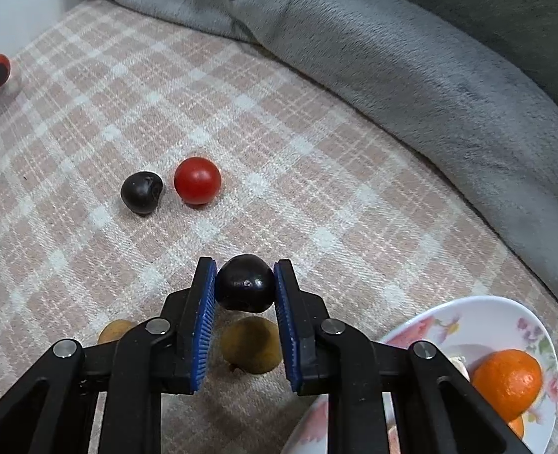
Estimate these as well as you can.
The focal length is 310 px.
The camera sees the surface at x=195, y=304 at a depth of 9.0 centimetres.
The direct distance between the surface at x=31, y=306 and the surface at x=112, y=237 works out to 7.2 centimetres.
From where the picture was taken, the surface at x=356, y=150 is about 18.6 centimetres away.
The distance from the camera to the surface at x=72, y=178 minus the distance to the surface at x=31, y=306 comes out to 2.9 centimetres.
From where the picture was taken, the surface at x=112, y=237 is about 15.6 centimetres away.
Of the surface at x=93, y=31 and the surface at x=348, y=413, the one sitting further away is the surface at x=93, y=31.
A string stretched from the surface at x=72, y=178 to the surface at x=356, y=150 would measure 18.5 centimetres.
